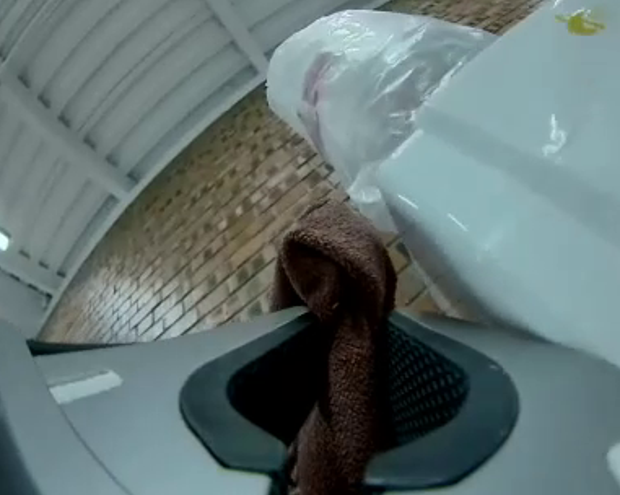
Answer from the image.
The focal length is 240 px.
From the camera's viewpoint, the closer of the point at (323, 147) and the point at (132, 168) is the point at (323, 147).
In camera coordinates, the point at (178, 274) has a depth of 89 cm.
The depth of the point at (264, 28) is 142 cm.
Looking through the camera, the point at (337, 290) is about 10 cm away.
